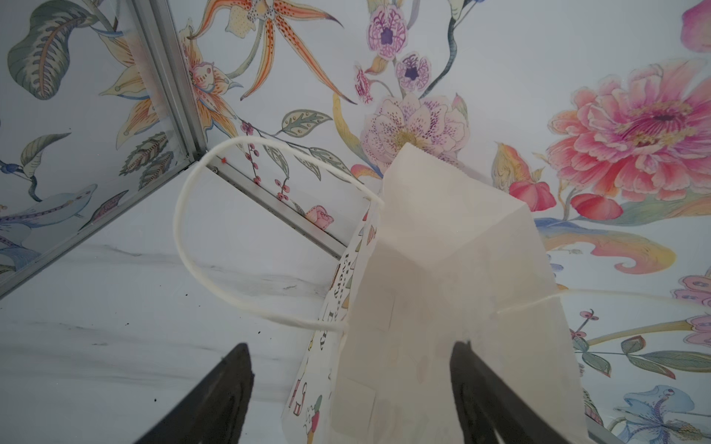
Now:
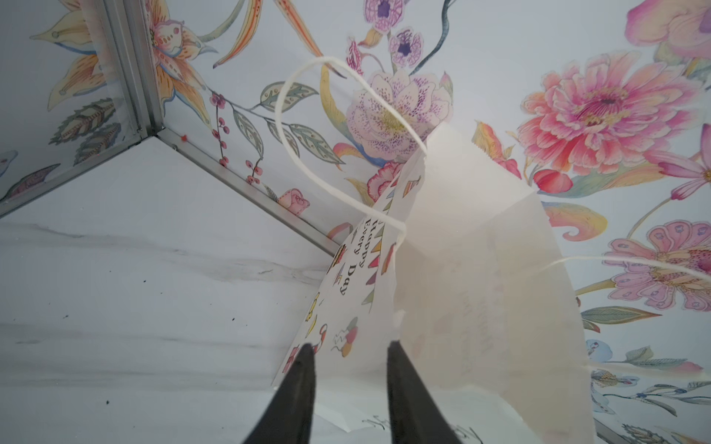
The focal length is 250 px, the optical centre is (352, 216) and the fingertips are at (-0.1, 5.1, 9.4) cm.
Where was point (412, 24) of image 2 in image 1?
[417, 49]
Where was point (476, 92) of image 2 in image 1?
[494, 113]
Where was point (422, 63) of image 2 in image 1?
[431, 86]
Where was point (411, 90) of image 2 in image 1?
[422, 113]
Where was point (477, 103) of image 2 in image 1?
[497, 124]
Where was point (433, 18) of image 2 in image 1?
[439, 41]
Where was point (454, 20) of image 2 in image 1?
[461, 42]
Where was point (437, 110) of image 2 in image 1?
[451, 132]
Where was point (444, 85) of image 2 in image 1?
[457, 107]
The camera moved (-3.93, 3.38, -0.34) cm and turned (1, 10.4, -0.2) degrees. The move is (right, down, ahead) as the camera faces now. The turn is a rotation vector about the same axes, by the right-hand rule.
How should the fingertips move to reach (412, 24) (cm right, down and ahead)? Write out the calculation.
Match in image 1: (417, 49)
Lens distortion: small
Corrected for the turn = (417, 49) rotated by (-1, -10.4, 0.2) degrees = (370, 60)
Parallax in x = 370 − 412 = -42 px
Pixels from centre = 370 − 352 = 18 px
Depth = (focal length × move right − pixels from centre × move ahead) ÷ parallax = (250 × (-3.93) − 18 × (-0.34)) ÷ (-42) = (-982.5 − (-6.12)) ÷ (-42) = -976.38 ÷ (-42) = 23.2 cm
Right of the camera ≈ 5.6 cm
Down from the camera ≈ -16.7 cm
Offset = (right, down, depth) − fingertips = (5.6, -16.7, 23.2) − (-0.1, 5.1, 9.4) = (5.7, -21.8, 13.8) cm
Would the fingertips close on that exact spot? no
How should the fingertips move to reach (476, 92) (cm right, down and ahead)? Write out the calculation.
Match in image 1: (494, 113)
Lens distortion: small
Corrected for the turn = (494, 113) rotated by (-1, -10.4, 0.2) degrees = (439, 126)
Parallax in x = 439 − 476 = -37 px
Pixels from centre = 439 − 352 = 87 px
Depth = (focal length × move right − pixels from centre × move ahead) ÷ parallax = (250 × (-3.93) − 87 × (-0.34)) ÷ (-37) = (-982.5 − (-29.58)) ÷ (-37) = -952.92 ÷ (-37) = 25.8 cm
Right of the camera ≈ 12.8 cm
Down from the camera ≈ -11.9 cm
Offset = (right, down, depth) − fingertips = (12.8, -11.9, 25.8) − (-0.1, 5.1, 9.4) = (12.9, -17.0, 16.4) cm
Would the fingertips close on that exact spot? no
